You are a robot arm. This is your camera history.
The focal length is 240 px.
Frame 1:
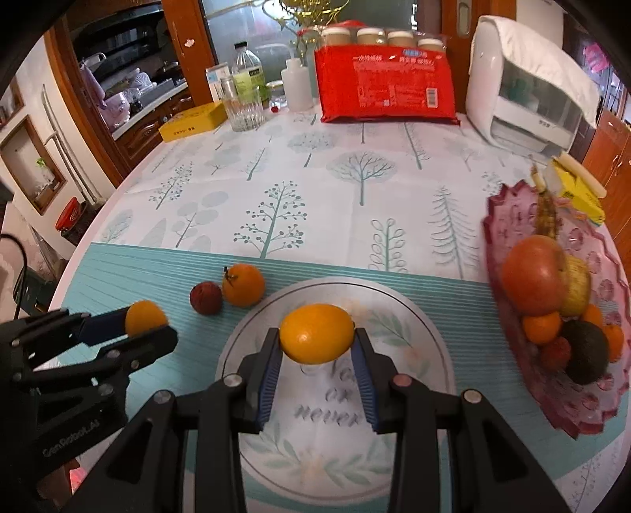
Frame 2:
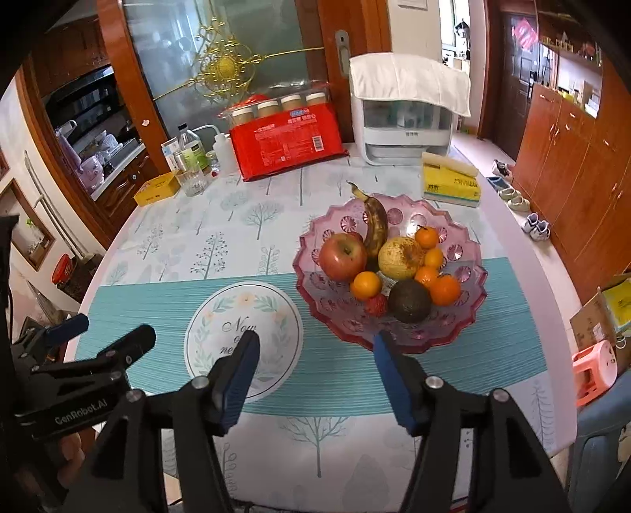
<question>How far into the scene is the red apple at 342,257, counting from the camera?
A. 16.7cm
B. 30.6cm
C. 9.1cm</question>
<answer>B. 30.6cm</answer>
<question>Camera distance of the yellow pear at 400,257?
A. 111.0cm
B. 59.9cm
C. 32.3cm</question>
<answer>C. 32.3cm</answer>
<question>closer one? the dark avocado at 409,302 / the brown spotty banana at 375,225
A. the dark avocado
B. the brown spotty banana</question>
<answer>A. the dark avocado</answer>
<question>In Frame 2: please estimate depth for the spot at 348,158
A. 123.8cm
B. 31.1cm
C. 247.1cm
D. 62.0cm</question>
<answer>D. 62.0cm</answer>
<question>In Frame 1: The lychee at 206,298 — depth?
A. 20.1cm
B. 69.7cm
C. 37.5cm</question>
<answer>A. 20.1cm</answer>
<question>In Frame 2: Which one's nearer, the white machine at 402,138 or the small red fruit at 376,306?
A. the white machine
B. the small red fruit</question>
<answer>B. the small red fruit</answer>
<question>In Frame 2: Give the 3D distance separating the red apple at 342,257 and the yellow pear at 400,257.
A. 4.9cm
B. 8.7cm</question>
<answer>B. 8.7cm</answer>
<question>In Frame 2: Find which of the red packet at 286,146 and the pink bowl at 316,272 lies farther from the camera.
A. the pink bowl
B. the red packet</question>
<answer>B. the red packet</answer>
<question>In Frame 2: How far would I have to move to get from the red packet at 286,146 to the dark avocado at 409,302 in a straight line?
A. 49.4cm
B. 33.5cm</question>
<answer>A. 49.4cm</answer>
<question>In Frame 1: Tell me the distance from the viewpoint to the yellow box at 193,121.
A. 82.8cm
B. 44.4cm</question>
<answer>B. 44.4cm</answer>
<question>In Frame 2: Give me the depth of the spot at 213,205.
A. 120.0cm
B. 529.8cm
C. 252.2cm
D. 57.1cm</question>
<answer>D. 57.1cm</answer>
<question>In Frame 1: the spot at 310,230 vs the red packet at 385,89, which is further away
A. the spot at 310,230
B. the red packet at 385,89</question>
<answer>B. the red packet at 385,89</answer>
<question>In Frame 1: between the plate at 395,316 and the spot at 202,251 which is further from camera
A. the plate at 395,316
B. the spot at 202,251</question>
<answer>B. the spot at 202,251</answer>
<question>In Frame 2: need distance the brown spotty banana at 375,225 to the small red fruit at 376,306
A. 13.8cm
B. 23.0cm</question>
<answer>A. 13.8cm</answer>
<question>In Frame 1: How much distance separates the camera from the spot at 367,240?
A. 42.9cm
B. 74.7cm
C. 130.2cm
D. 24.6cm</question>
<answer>D. 24.6cm</answer>
